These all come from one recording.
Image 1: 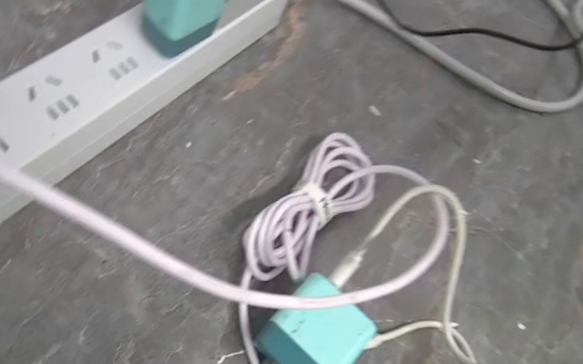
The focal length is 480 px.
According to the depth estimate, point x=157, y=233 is 250 millimeters from the camera.
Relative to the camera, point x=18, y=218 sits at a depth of 225 millimeters.
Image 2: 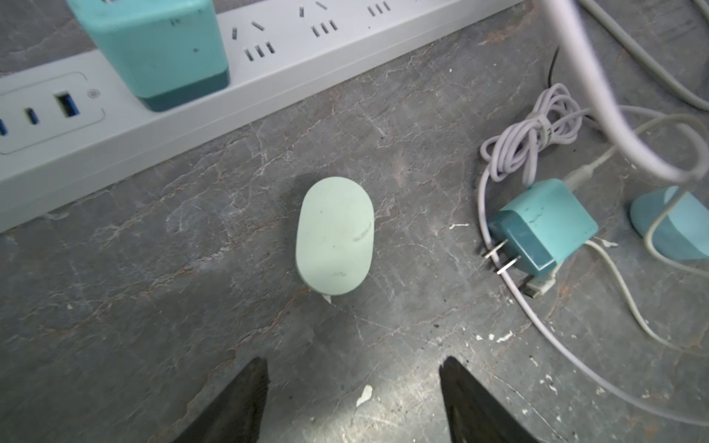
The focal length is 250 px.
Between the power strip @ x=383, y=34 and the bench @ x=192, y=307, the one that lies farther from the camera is the power strip.
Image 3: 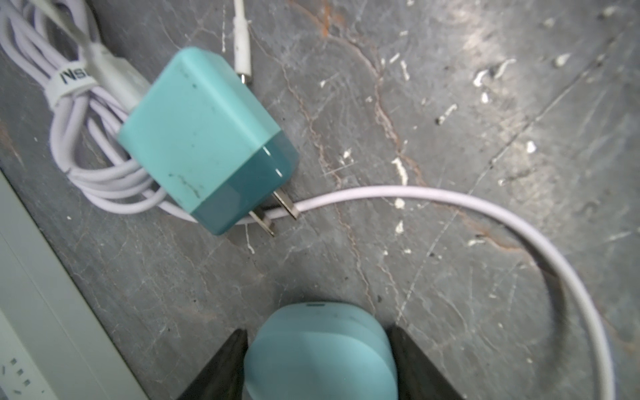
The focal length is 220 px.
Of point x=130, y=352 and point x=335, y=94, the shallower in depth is point x=335, y=94.
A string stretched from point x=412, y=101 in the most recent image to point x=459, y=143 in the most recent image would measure 22 millimeters.
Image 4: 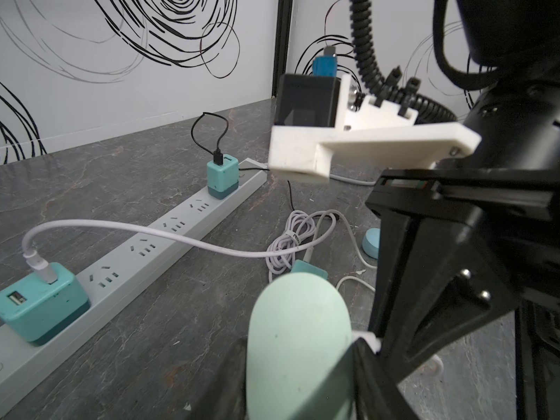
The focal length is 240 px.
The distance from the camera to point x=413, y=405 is 207 millimeters.
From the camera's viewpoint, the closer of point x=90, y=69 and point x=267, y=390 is point x=267, y=390.
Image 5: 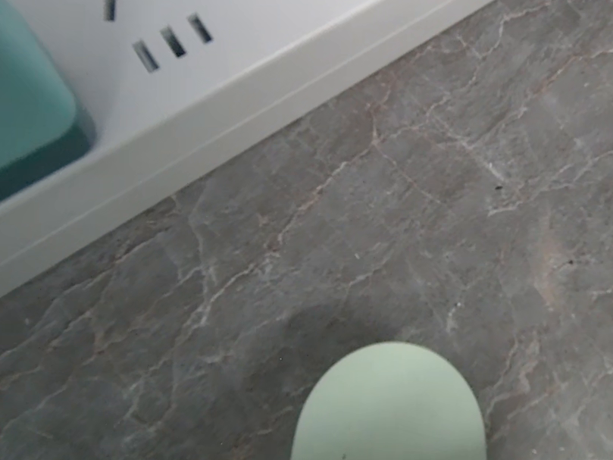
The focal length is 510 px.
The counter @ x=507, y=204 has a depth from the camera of 137 millimeters.
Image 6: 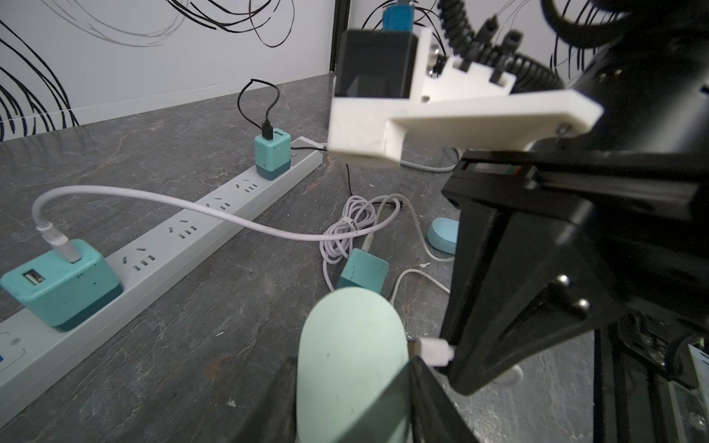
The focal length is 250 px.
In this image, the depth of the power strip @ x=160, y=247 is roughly 227 millimeters.
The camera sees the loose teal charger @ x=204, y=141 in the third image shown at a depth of 68 millimeters.
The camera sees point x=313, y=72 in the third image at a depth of 87 millimeters.
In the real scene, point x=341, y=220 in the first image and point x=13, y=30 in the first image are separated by 226 millimeters, point to point.
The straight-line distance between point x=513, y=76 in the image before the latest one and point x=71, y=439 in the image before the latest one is 145 millimeters.
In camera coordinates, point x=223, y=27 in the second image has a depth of 134 millimeters.
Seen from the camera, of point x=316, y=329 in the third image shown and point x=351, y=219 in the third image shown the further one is point x=351, y=219 in the third image shown.
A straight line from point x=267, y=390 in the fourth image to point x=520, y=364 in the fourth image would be 332 millimeters long.
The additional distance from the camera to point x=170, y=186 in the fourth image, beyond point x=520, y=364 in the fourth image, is 166 millimeters.
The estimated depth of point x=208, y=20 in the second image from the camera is 92 millimeters.
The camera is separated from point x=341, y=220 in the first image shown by 303 millimeters.
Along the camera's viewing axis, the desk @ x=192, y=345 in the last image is 206 millimeters out.
